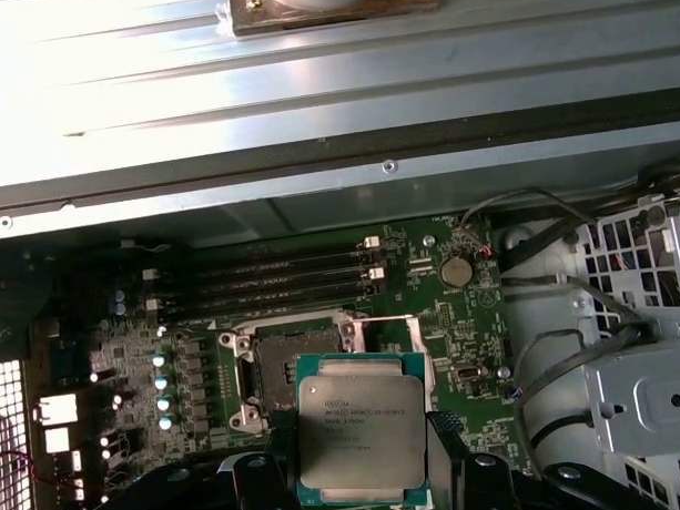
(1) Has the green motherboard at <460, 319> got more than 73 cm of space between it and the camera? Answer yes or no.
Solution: no
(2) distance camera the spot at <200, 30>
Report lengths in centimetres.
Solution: 33.1 cm
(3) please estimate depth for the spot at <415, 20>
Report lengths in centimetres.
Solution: 32.8 cm
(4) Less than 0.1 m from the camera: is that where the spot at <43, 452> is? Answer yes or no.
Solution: no
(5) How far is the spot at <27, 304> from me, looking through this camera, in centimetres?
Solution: 24.0 cm
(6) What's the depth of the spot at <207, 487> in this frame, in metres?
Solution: 0.097 m
